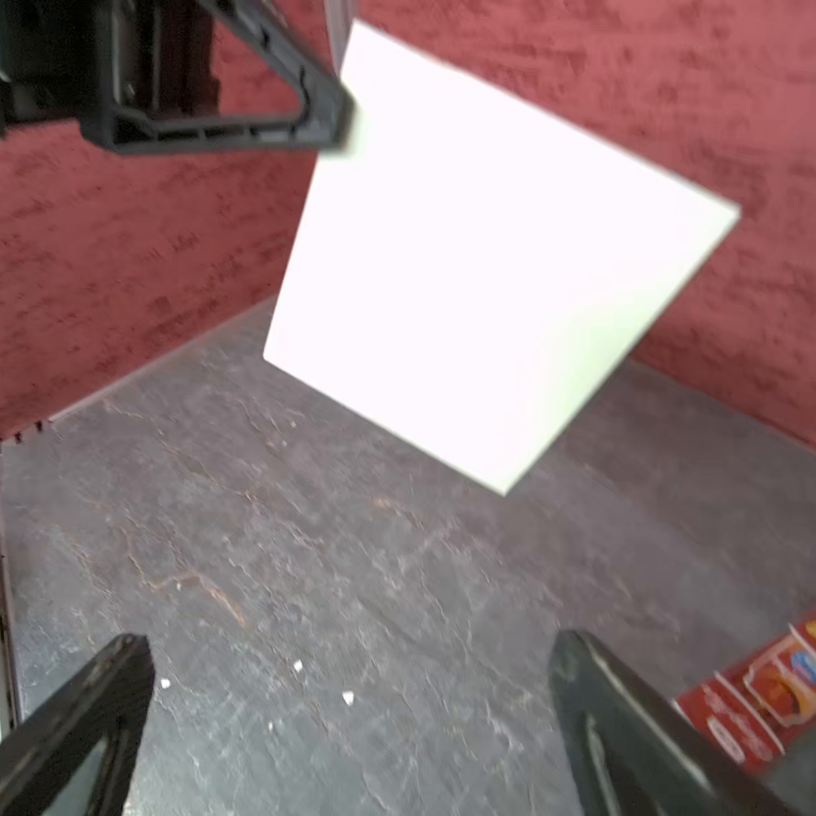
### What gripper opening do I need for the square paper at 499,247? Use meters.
Approximately 0.118 meters.

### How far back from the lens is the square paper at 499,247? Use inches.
It's 5.8 inches away.

